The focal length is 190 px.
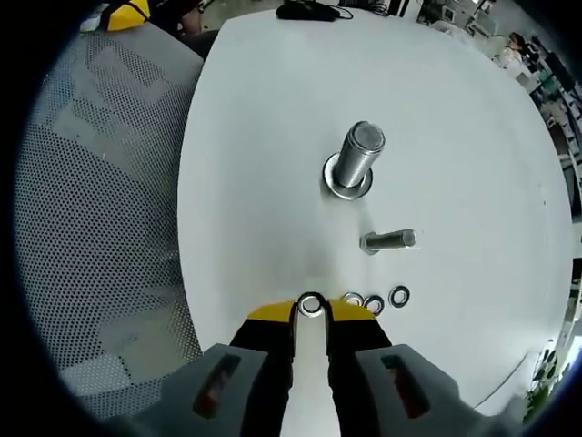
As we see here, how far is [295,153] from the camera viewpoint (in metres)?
0.157

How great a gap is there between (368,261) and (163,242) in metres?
0.193

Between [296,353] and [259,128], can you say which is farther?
[259,128]

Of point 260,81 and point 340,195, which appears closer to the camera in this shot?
point 340,195

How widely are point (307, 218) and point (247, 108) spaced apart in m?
0.128

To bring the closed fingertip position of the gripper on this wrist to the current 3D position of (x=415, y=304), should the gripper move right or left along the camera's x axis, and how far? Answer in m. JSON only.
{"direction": "right", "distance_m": 0.088}

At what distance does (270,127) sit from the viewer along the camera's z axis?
16.2 centimetres

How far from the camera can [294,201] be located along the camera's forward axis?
0.495 ft

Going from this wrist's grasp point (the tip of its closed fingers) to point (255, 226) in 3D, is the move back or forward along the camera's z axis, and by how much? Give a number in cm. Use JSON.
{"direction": "forward", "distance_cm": 2.0}

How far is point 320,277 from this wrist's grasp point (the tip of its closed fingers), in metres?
0.017

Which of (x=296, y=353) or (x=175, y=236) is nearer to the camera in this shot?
(x=296, y=353)

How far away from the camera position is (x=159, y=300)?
0.142 metres

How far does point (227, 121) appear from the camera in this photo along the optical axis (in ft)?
0.541

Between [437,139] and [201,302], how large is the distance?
0.287m

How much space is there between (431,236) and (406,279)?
0.150ft

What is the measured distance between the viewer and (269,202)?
0.151 meters

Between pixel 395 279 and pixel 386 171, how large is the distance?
92mm

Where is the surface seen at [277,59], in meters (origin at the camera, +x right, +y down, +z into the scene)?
(-0.031, -0.201, 0.181)

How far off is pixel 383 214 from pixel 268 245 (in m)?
0.095

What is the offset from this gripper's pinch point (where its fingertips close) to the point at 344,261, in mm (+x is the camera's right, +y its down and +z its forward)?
(21, -22, 15)

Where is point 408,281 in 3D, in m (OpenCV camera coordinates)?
(0.090, 0.054, 0.139)

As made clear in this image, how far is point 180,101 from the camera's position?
0.575 feet

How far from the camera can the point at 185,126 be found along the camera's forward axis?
0.190 metres

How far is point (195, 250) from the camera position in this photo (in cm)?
14.5

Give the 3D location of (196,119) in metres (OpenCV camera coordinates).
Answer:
(-0.116, -0.108, 0.167)
